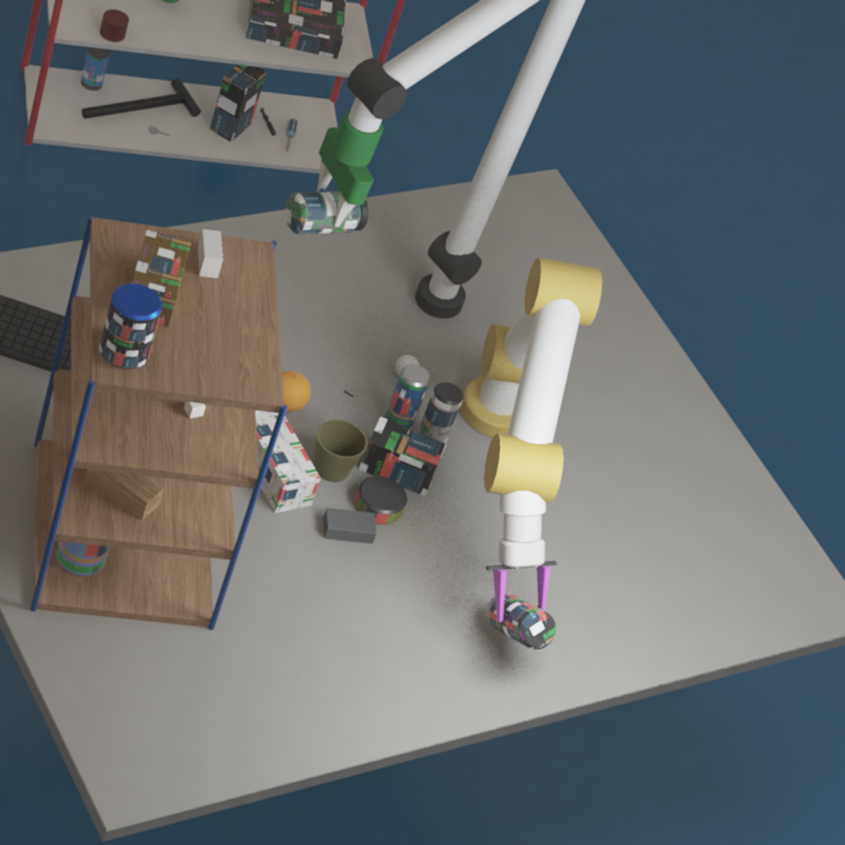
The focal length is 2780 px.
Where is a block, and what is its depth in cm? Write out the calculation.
Position in the image: (209, 253)
Opposite edges: (210, 230), (210, 276)
Size in pixels = 276 − 230 = 46 px
Physical size ≈ 7.3 cm
Depth = focal length × physical size ÷ size in pixels = 2780 × 7.3 ÷ 46 = 441.2 cm
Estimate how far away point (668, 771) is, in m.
5.55
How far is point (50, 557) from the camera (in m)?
4.44
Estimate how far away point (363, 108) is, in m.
4.50
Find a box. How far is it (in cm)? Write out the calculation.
Position in the image: (402, 455)
Opposite edges: (368, 442), (435, 470)
Size in pixels = √((435 − 368)² + (470 − 442)²) = 73 px
Physical size ≈ 12.3 cm
Depth = focal length × physical size ÷ size in pixels = 2780 × 12.3 ÷ 73 = 468.4 cm
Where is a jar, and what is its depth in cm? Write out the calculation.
Position in the image: (523, 622)
Opposite edges: (511, 638), (530, 603)
Size in pixels = √((530 − 511)² + (638 − 603)²) = 40 px
Physical size ≈ 6.2 cm
Depth = focal length × physical size ÷ size in pixels = 2780 × 6.2 ÷ 40 = 430.9 cm
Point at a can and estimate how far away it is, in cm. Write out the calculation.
Position in the image: (408, 395)
Opposite edges: (397, 423), (419, 366)
Size in pixels = √((419 − 397)² + (423 − 366)²) = 61 px
Physical size ≈ 11.1 cm
Depth = focal length × physical size ÷ size in pixels = 2780 × 11.1 ÷ 61 = 505.9 cm
